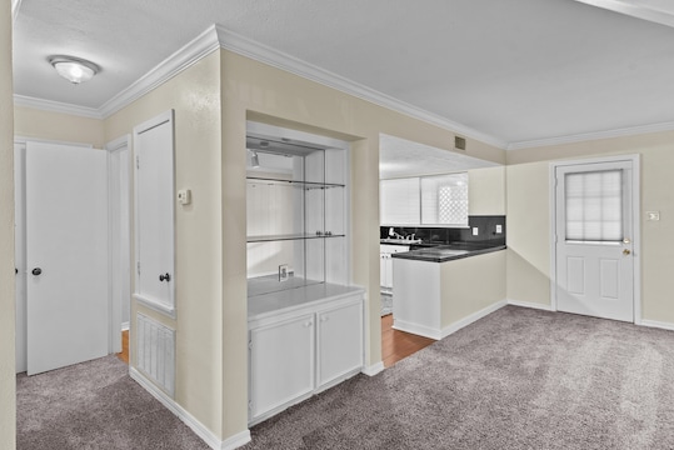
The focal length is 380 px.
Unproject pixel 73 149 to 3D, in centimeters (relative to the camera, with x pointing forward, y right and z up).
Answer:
(333, -241, 69)

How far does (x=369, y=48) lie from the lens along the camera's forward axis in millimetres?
2398

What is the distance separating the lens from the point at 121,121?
3.28 metres

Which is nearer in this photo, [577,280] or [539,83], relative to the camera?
[539,83]

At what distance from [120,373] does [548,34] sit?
4050 mm

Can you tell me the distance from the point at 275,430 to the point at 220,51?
2.35m

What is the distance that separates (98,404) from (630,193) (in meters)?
6.01

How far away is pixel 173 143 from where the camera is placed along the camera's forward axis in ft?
8.47

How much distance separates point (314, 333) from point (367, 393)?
25.2 inches

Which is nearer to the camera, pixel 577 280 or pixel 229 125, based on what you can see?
pixel 229 125

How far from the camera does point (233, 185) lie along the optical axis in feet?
7.38

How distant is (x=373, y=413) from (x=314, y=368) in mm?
509

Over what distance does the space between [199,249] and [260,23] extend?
1.39m

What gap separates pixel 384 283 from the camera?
6.58 meters

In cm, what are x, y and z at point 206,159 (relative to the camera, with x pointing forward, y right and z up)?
(230, -81, 41)

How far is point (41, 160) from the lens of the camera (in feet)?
10.4

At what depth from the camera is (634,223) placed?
484 cm

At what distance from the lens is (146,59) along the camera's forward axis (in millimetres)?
2459

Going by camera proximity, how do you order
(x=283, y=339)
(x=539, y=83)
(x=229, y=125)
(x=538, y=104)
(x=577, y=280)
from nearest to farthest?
(x=229, y=125)
(x=283, y=339)
(x=539, y=83)
(x=538, y=104)
(x=577, y=280)

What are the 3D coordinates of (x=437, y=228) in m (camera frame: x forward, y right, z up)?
(6.53, 1.68, -0.05)

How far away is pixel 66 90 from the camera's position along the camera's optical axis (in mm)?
2982

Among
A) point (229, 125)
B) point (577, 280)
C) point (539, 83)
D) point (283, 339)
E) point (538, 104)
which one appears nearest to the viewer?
point (229, 125)

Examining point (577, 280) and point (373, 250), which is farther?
point (577, 280)
